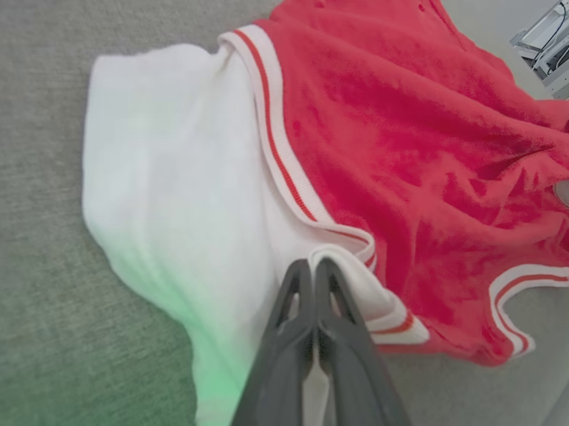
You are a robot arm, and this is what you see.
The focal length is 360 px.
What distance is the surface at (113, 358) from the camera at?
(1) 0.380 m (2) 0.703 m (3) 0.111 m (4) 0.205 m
(3)
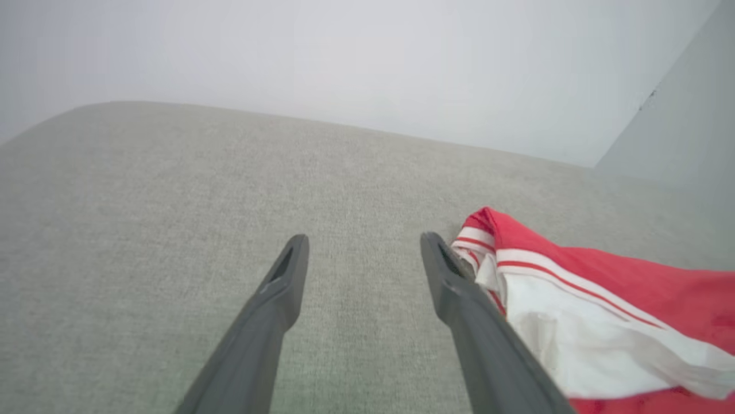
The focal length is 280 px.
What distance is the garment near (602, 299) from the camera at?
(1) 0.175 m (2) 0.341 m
(1)
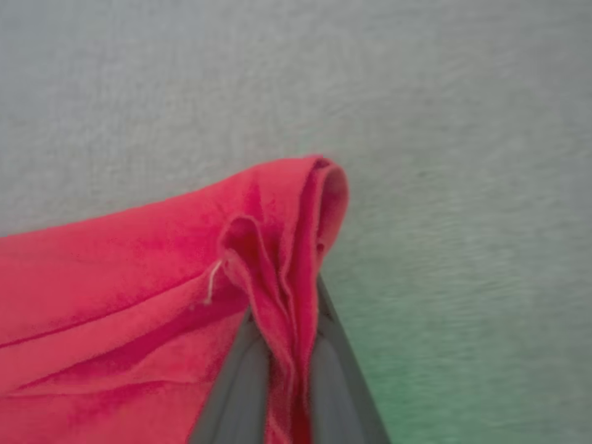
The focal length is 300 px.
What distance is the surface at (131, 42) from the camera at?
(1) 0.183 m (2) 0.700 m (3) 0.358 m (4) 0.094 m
(1)
